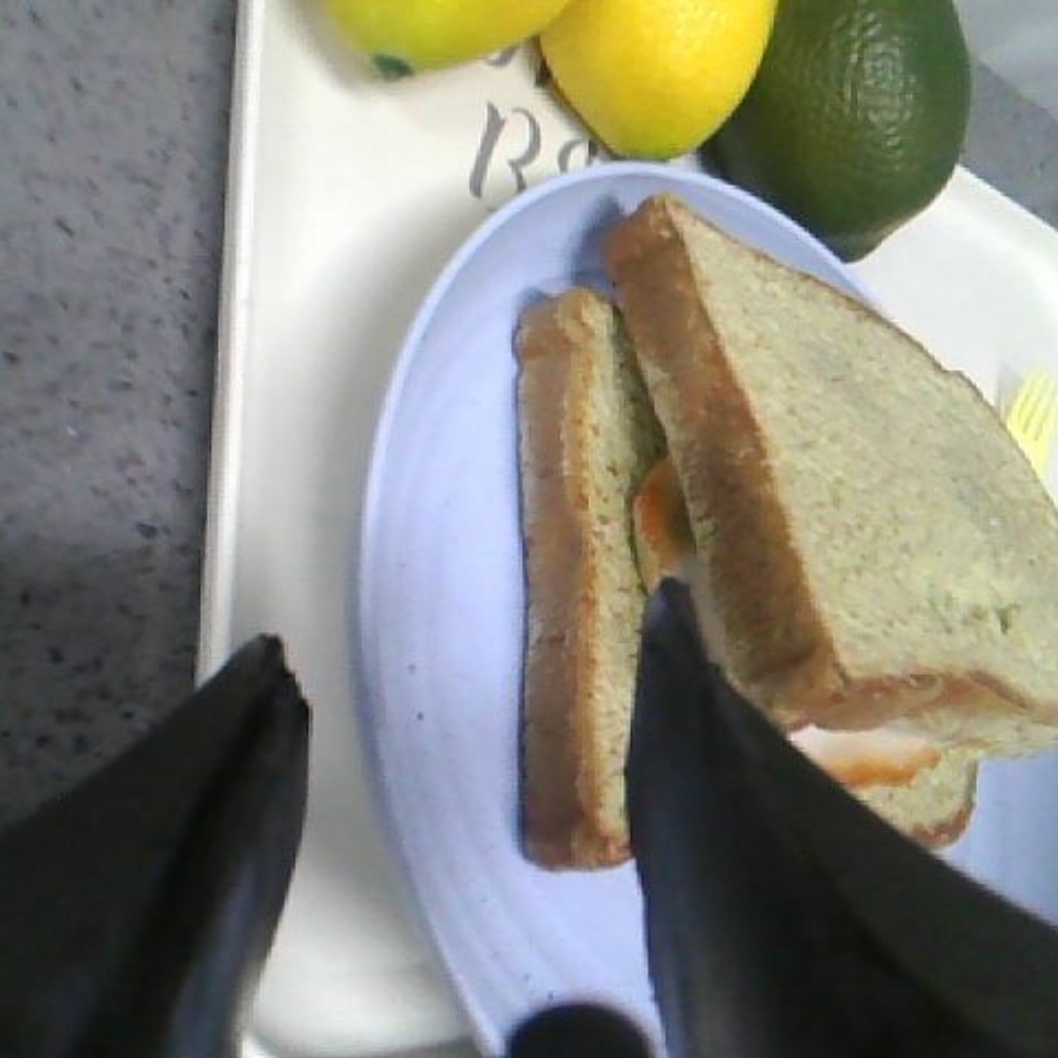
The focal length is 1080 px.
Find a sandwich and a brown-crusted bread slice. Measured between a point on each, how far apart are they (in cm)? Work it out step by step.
Sandwich: at (869, 545), depth ≈ 20.5 cm
Brown-crusted bread slice: at (589, 435), depth ≈ 21.9 cm
Difference across the image ≈ 5.6 cm
Depth difference = 21.9 - 20.5 = 1.4 cm
Distance = sqrt(difference across the image^2 + depth difference^2) = sqrt(5.6^2 + 1.4^2) = 5.8 cm
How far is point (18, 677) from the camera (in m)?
0.172
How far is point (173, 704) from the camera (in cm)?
18.6
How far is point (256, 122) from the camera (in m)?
0.207
